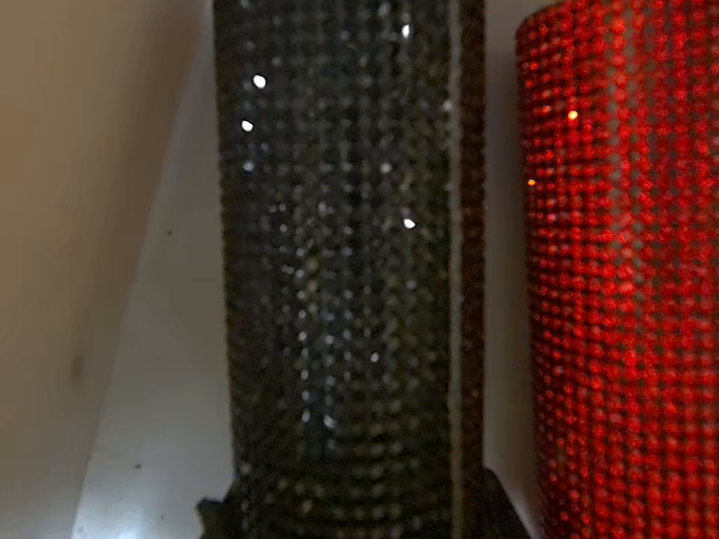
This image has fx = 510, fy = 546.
Depth estimate for the red microphone located at 660,262, please. (in mm)
77 mm
From this vantage point, how far off is the black microphone located at 344,159? (in mm)
59 mm
What's the z-distance of pixel 704,120 from the camera? (in mm)
74 mm
Distance of the black microphone located at 344,159 relative to pixel 589,94? (in mm)
44 mm
Quick one: depth of pixel 402,92? (in mm)
59 mm
So how far away from us is pixel 281,76 in this picture? (in mm)
59 mm
